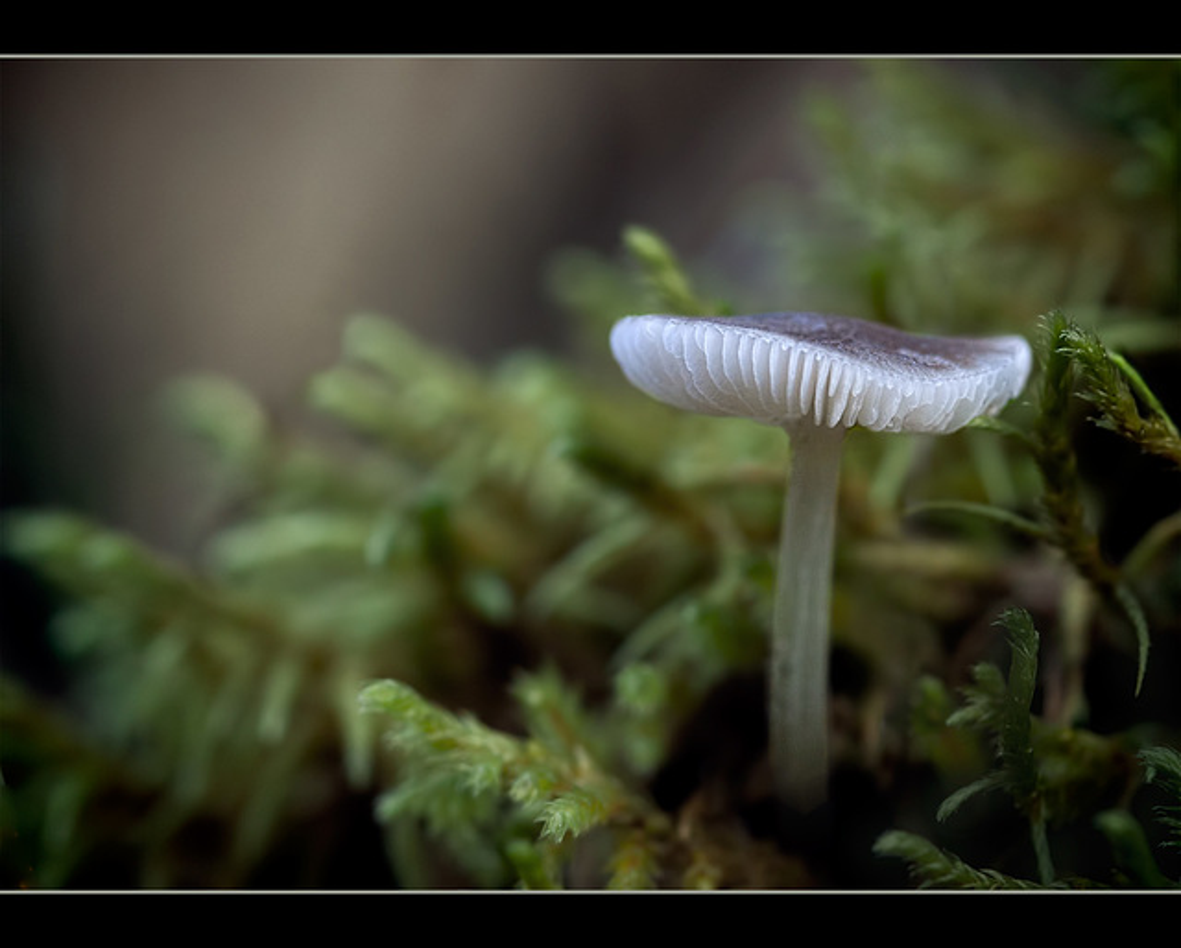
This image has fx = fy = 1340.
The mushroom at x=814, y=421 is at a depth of 6.6 centimeters.
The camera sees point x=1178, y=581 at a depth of 8.1 centimeters.
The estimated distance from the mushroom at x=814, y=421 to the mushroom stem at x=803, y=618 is 1.2 centimeters.
